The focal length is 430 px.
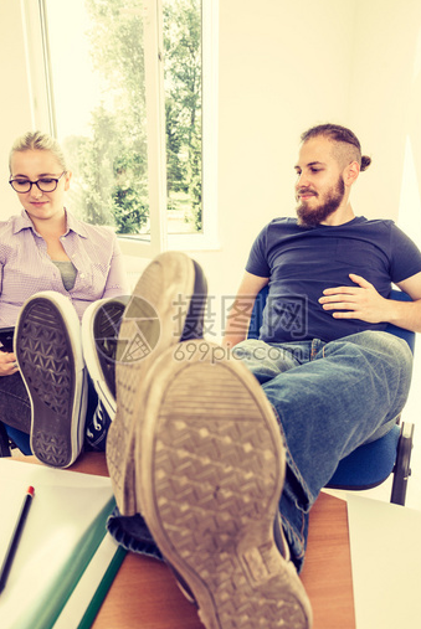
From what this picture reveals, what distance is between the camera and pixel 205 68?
2.74 metres

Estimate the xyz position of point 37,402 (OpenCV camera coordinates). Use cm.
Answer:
(-37, 19, 89)

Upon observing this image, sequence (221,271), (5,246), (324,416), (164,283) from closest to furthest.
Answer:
(164,283) → (324,416) → (5,246) → (221,271)

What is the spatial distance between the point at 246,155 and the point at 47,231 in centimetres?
166

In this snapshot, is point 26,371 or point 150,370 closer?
point 150,370

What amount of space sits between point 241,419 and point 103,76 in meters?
2.71

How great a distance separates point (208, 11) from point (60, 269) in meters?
2.13

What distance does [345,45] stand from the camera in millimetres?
2619

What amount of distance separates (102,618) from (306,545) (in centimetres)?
33

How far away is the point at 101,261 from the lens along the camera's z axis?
1484 mm

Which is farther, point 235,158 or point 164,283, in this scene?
point 235,158

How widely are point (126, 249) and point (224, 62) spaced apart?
50.2 inches

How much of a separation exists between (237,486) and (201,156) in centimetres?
274

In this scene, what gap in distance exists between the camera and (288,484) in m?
0.66

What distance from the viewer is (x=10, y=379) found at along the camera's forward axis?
3.63 ft

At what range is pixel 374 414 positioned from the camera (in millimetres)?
887

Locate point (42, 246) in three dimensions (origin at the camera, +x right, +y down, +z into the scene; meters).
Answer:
(-0.55, -0.22, 1.38)

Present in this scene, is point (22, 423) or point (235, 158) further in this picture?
point (235, 158)

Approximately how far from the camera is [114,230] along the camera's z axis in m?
2.65

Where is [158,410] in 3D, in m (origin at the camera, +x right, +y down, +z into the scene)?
(-0.05, 0.10, 0.43)

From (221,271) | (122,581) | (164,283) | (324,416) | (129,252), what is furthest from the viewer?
(221,271)

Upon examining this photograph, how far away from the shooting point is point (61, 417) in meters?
0.87

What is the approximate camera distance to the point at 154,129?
6.81ft
